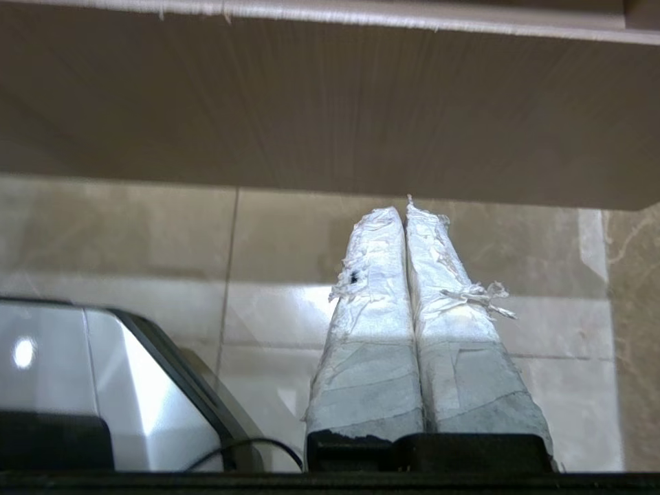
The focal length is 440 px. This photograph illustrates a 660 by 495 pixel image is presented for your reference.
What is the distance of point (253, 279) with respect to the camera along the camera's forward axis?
65.0cm

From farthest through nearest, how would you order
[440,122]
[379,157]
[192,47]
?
[379,157] > [440,122] > [192,47]

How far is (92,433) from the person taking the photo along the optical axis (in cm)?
37.7

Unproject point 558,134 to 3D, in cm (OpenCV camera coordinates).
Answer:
(15.5, -7.7, 28.5)

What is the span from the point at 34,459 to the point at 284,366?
305 millimetres

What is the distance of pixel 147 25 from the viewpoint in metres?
0.214

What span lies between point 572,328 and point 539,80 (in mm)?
505

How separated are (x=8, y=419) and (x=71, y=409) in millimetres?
51

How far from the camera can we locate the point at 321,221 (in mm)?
666

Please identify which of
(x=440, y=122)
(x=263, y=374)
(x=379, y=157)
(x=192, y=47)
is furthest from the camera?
(x=263, y=374)

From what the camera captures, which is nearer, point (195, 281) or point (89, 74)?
point (89, 74)

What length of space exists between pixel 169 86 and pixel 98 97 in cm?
5.6

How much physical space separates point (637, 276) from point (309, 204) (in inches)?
18.78

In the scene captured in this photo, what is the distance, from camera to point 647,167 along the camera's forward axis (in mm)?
325

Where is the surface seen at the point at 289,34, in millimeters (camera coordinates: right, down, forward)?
(-19, -101, 209)

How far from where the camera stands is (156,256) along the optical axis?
66.2 cm

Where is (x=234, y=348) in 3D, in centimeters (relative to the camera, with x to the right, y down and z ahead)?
(-13.5, 14.4, 63.0)

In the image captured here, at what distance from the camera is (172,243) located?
66.6 centimetres

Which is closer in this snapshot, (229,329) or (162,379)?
(162,379)

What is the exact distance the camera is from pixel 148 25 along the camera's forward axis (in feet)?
0.703

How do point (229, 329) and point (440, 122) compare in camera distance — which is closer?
point (440, 122)

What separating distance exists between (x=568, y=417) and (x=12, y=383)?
0.653m

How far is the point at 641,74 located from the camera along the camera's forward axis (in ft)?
0.706
